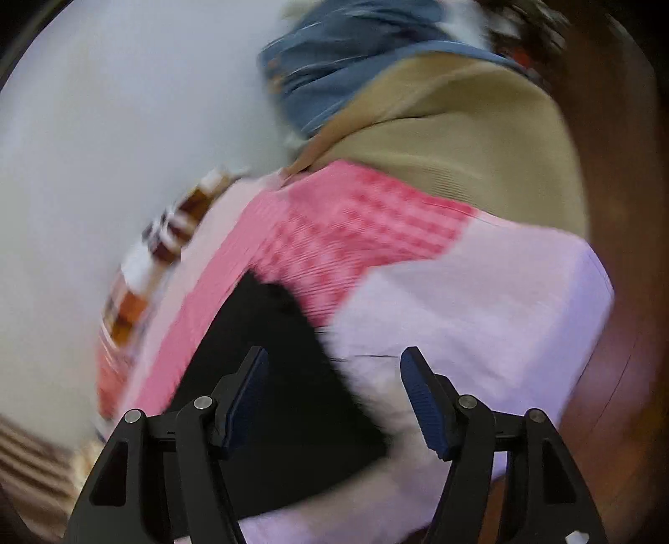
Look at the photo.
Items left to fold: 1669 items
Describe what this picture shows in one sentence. A black two-fingered gripper reaches toward a dark piece of cloth lying on pink, white and checked fabric, with blue and tan cloth further back and a brown floor to the right.
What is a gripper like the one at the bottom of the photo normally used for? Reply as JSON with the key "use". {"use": "grasping and holding objects"}
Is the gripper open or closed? The gripper is open.
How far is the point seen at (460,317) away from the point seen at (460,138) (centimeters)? 24
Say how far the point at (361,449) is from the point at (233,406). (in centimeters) 12
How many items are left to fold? There are 1669 items left to fold.
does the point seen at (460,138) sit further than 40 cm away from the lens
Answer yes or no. no
